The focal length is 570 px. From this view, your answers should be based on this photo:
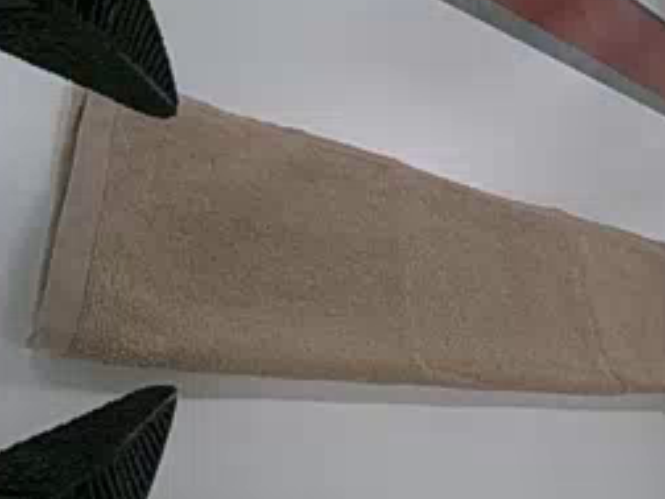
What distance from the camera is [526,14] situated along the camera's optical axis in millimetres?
2532

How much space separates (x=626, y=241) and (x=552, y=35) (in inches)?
93.50

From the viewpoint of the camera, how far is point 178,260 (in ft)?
1.030

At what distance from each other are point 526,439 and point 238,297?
220 mm

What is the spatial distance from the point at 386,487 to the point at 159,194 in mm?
205

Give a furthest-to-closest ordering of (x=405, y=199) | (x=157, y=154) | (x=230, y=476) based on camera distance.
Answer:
(x=405, y=199)
(x=157, y=154)
(x=230, y=476)

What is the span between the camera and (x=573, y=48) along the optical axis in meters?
2.644

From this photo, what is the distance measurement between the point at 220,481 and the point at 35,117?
20.6cm

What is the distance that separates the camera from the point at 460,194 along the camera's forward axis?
45.5 cm

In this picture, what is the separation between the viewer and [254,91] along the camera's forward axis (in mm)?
394

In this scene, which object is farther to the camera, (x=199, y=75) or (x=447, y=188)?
(x=447, y=188)

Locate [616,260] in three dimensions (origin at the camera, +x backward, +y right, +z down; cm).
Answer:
(-53.2, 27.9, 1.0)

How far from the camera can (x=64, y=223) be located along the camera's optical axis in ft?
0.961

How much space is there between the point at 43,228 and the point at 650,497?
45.3 cm

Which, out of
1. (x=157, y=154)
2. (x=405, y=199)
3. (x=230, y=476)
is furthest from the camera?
(x=405, y=199)

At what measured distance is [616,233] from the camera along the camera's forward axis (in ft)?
1.807

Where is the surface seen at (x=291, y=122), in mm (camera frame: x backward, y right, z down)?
(-397, -27, -87)

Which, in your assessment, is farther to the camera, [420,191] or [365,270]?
[420,191]

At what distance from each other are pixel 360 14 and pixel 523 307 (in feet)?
0.928

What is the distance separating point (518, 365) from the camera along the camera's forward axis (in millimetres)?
405

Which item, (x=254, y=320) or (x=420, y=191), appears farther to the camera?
(x=420, y=191)

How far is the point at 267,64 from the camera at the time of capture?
0.410 meters

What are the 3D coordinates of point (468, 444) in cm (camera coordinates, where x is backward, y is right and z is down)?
(-35.5, 8.7, 12.4)
